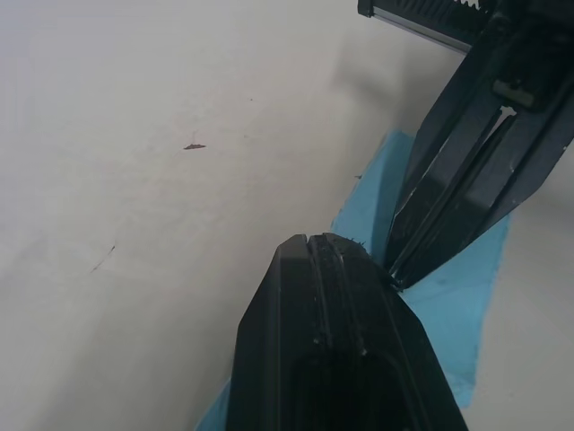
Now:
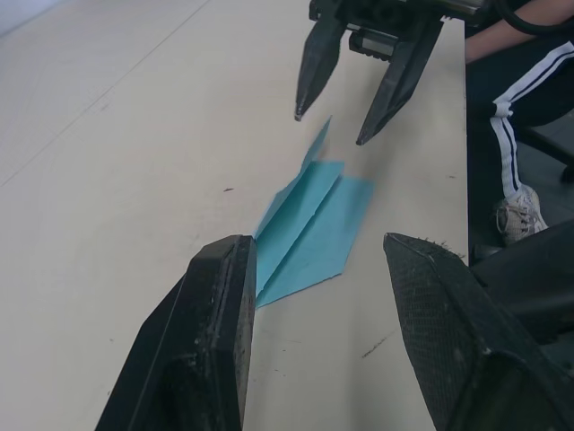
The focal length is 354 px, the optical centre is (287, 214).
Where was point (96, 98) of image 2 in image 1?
out of view
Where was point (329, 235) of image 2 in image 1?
hidden
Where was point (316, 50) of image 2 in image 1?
moved
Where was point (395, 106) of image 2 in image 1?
moved
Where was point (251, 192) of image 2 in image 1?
[241, 144]
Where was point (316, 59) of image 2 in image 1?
moved
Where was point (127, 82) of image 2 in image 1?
out of view
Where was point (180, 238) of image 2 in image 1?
[88, 220]
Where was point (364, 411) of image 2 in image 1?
out of view
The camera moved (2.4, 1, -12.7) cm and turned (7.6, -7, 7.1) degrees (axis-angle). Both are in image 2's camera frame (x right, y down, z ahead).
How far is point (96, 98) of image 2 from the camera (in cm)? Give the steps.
Match in image 1: out of view, so can't triangulate
Estimated depth ≈ 40.6 cm
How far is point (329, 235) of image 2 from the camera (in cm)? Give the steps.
Match in image 1: hidden, so can't triangulate
Estimated depth ≈ 22.9 cm
